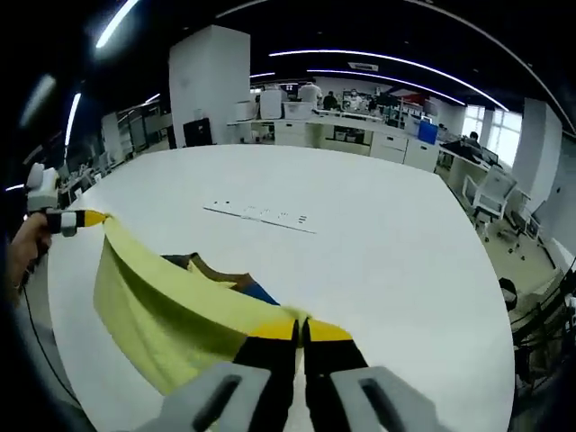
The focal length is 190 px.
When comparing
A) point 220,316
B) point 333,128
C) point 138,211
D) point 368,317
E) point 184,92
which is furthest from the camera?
point 333,128

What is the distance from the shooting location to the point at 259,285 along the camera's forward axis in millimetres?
261

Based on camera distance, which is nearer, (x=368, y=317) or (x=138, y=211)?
(x=368, y=317)

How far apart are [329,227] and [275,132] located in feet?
6.873

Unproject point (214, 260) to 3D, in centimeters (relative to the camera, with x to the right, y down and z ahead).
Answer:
(-14.3, 5.1, 30.2)

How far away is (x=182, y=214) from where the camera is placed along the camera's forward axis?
0.416 metres

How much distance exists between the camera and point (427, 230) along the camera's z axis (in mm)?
368

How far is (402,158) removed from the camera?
1.756m

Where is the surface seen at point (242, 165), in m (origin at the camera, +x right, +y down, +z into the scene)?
(-0.212, -0.253, 0.676)

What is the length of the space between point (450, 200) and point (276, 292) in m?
0.647

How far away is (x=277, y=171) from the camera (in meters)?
0.612

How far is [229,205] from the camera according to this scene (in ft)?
1.441

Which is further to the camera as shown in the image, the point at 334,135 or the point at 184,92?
the point at 334,135

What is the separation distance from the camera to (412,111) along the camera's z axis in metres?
3.957

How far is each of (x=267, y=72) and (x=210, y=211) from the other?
6.635 meters

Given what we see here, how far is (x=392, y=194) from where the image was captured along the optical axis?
497 mm

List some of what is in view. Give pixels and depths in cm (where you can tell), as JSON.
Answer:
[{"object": "garment", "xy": [171, 315]}, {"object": "strip", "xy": [284, 226], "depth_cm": 37.7}, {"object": "white pillar", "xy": [209, 85], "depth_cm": 192.5}]

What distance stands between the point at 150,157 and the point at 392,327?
167.1 centimetres
